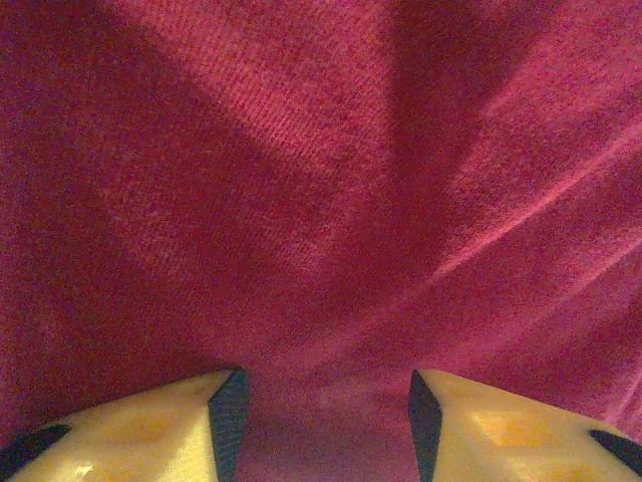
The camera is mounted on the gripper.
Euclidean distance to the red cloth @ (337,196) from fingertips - 4.3 centimetres
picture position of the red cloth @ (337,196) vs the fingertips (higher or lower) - higher
